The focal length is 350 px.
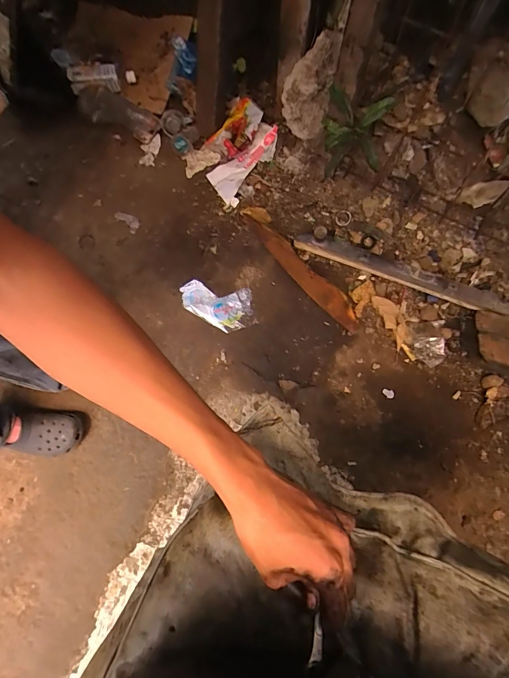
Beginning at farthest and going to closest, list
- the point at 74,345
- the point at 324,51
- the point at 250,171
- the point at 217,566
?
1. the point at 250,171
2. the point at 324,51
3. the point at 217,566
4. the point at 74,345

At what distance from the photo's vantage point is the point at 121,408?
269 mm

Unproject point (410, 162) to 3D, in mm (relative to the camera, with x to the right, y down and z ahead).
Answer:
(374, -422, 833)

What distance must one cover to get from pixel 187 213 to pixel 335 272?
18.13 inches

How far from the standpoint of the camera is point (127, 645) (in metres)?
0.294

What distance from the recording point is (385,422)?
0.862 metres

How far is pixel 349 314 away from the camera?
899 mm

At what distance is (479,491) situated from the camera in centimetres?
81.5

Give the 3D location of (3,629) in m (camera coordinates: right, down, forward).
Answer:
(-0.540, 0.624, 0.748)

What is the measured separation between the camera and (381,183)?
90.7cm

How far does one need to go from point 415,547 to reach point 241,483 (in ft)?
0.618

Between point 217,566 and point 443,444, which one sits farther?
point 443,444

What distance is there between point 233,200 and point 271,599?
3.110 ft

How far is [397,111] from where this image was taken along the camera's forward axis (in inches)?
30.35

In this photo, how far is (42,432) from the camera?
31.93 inches

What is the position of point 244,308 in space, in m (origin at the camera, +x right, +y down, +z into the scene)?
(-0.027, -0.081, 0.926)

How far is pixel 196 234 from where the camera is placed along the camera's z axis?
99.0 centimetres

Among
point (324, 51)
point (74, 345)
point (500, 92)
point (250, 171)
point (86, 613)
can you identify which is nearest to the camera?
point (74, 345)

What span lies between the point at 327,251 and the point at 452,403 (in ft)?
1.620

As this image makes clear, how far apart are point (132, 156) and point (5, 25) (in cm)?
40.1

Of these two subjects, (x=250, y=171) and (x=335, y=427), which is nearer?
(x=335, y=427)

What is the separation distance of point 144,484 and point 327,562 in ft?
2.262

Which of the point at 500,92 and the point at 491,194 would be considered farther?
the point at 491,194
